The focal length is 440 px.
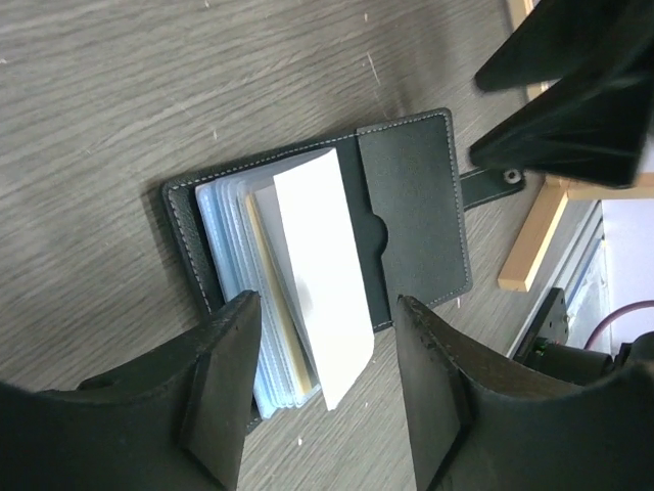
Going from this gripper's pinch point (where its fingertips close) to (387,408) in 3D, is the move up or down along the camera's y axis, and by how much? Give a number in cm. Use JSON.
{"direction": "down", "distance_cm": 7.6}

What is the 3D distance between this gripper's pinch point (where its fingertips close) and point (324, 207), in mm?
43

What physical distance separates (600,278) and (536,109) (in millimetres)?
506

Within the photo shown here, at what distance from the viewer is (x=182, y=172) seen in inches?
6.18

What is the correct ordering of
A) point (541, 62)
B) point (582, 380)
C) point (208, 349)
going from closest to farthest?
point (208, 349), point (541, 62), point (582, 380)

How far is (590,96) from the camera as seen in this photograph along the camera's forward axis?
177mm

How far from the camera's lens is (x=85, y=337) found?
0.136m

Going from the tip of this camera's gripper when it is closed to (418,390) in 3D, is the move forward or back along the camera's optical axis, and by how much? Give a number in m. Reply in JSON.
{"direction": "back", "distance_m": 0.043}

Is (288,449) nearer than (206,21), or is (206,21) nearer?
(206,21)

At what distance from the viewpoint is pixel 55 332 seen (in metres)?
0.131

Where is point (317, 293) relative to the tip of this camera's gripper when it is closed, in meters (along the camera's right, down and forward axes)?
(-0.004, 0.000, 0.024)

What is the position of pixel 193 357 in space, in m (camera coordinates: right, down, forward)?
(-0.027, 0.023, 0.089)

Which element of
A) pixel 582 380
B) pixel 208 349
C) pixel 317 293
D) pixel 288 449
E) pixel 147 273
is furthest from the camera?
pixel 582 380

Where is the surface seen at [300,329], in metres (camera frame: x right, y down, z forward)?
(-0.010, 0.032, 0.170)

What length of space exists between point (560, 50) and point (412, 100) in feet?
0.269

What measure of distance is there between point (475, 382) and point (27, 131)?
13.1 centimetres

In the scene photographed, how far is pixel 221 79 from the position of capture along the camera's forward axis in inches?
6.53

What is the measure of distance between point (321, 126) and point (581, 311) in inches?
19.05

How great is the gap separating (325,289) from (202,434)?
0.323 ft

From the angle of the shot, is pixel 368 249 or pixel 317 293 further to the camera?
pixel 368 249

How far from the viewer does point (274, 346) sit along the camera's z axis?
0.562ft

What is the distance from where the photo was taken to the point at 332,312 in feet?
0.599

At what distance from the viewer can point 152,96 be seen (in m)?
0.148

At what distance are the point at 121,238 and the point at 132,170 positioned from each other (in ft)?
0.074

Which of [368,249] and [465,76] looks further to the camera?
[465,76]

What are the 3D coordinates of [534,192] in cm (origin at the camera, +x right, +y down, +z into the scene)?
(19.4, -4.9, 40.7)

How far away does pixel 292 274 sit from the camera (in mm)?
161
